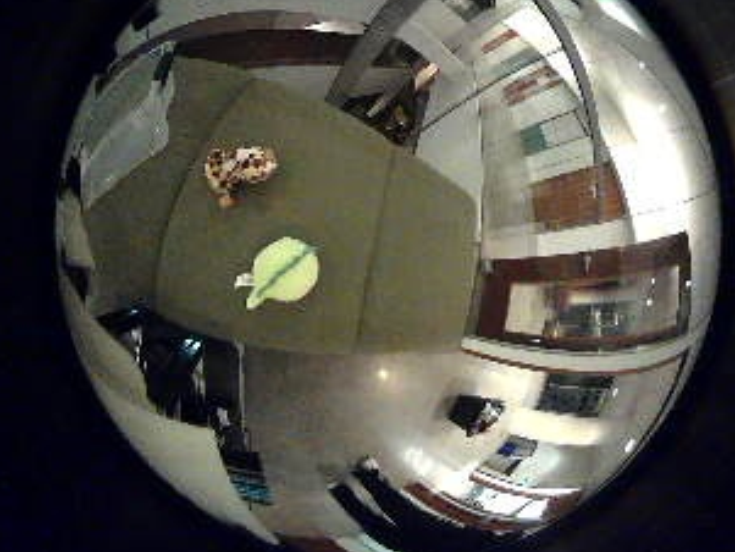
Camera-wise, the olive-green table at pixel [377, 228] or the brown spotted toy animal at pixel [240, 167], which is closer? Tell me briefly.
That's the brown spotted toy animal.
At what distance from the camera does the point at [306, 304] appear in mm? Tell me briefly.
The camera is 469 mm from the point at [306, 304].
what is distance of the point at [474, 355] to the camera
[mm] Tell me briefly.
Estimated at 1387 mm.
